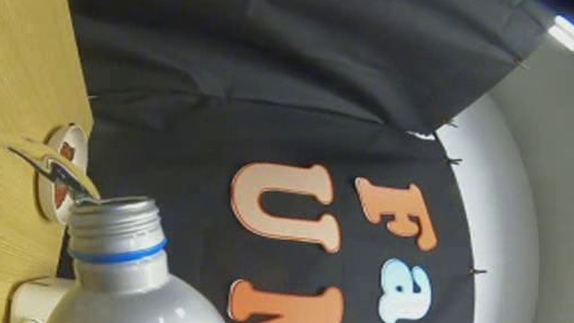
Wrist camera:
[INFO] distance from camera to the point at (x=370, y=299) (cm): 97.3
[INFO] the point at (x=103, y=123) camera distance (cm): 92.7
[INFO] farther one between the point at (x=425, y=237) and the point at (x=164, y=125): point at (x=425, y=237)
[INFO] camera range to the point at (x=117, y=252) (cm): 8.6
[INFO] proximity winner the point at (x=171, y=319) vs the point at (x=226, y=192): point at (x=171, y=319)
